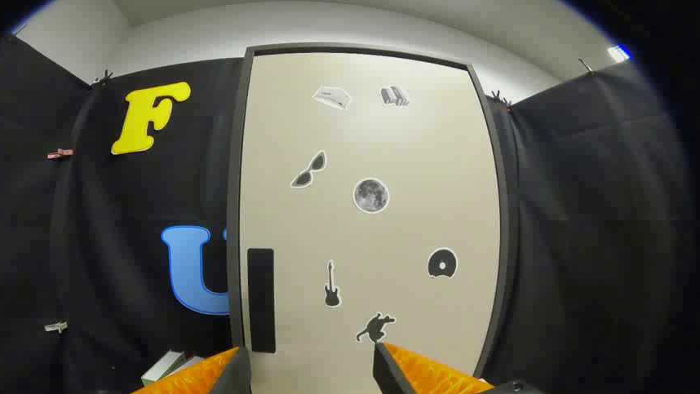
How far back from the lens is point <115, 303>?
Answer:
Around 51.7cm.
How far are the black handle at <260, 299> and point <297, 290> from each other?
Answer:
Around 4.5cm.
Point <115, 303> and the closed beige cabinet door at <370, 251>: distance?
Answer:
Around 81.6cm.
i need the depth for the black handle at <260, 299>
Answer:
Around 27.3cm.
Of the two, point <290, 272> and point <184, 347>, which one is farther back?
Answer:
Point <184, 347>.
What distance separates the closed beige cabinet door at <370, 251> from the camera?
Answer:
Around 30.0cm.
Point <325, 66> and point <290, 272>: distance?
Answer:
Around 31.1cm.
What's the depth of point <325, 66> in this frame?
Answer:
Around 32.7cm.
